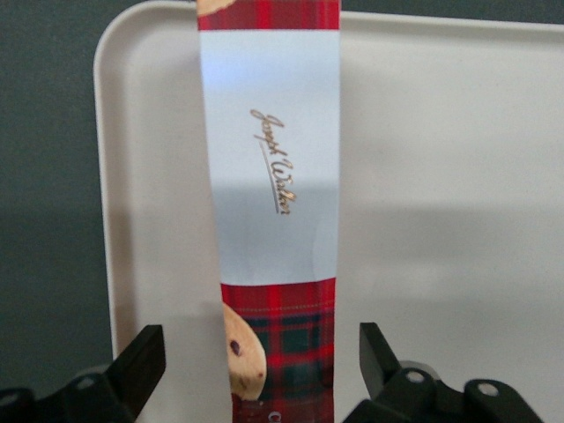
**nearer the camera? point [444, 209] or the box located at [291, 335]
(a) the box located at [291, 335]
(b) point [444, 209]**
(a) the box located at [291, 335]

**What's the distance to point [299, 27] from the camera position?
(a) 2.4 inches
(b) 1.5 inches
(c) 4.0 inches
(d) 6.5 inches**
(c) 4.0 inches

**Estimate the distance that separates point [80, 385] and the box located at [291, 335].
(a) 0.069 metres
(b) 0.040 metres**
(a) 0.069 metres

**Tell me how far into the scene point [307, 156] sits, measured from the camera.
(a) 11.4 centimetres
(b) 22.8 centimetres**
(a) 11.4 centimetres

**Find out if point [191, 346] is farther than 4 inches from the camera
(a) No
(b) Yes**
(b) Yes

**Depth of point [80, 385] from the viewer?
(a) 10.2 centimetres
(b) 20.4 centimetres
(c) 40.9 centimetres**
(a) 10.2 centimetres

